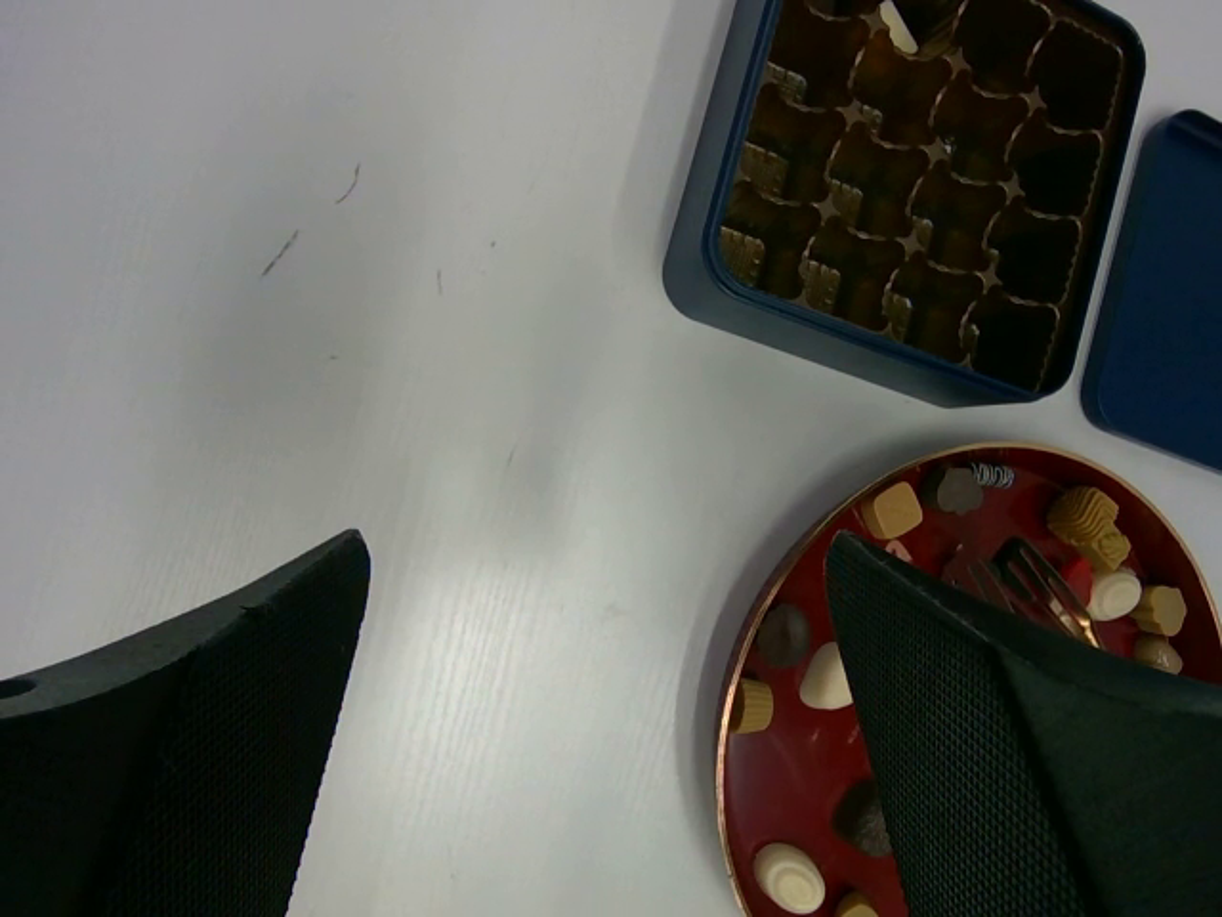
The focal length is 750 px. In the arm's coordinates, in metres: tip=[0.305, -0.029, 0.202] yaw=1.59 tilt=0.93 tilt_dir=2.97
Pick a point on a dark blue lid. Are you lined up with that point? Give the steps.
Dark blue lid: at (1152, 390)
Spot straight below the gripper: (496, 515)
Gap right in the image ≈ 0.363 m
Gap up in the image ≈ 0.066 m
Image right, in the arm's axes = (cos(yaw), sin(yaw)) = (cos(1.59), sin(1.59)) = (-0.019, 1.000)
Image up, in the arm's axes = (-sin(yaw), cos(yaw)) = (-1.000, -0.019)
Move = gap right * image right + gap up * image up = 0.363 * (-0.019, 1.000) + 0.066 * (-1.000, -0.019) = (-0.073, 0.362) m
Target = tip + move = (0.305, -0.029) + (-0.073, 0.362) = (0.232, 0.333) m
Length of the move = sqrt((-0.073)^2 + 0.362^2) = 0.369 m
Lined up (within 0.02 m)? 0.369 >= 0.02, so no
